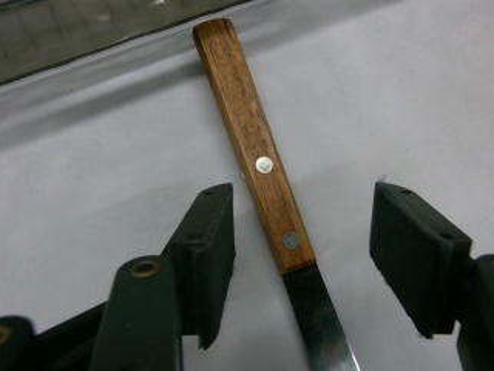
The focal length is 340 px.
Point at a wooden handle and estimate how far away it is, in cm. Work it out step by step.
Pixel: (215, 37)
Edge pixels: (210, 22), (298, 267)
Size in the image = √((298 − 210)² + (267 − 22)²) = 260 px
True size ≈ 9.6 cm
Depth = focal length × true size ÷ size in the image = 340 × 9.6 ÷ 260 = 12.6 cm
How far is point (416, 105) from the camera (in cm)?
14.5
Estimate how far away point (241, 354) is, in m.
0.109
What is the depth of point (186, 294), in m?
0.067
